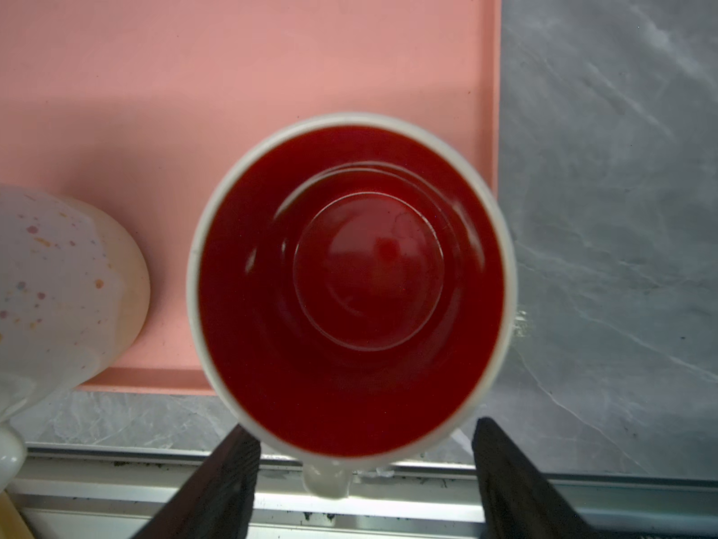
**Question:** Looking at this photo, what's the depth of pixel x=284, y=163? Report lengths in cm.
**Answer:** 8.8 centimeters

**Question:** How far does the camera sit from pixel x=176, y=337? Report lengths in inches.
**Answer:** 6.7 inches

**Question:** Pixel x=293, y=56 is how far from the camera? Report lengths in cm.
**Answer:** 15.4 centimeters

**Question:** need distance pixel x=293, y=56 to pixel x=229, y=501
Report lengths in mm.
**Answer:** 174 millimeters

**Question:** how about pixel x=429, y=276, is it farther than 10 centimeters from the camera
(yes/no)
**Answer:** Yes

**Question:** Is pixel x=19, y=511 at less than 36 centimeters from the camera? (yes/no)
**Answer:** Yes

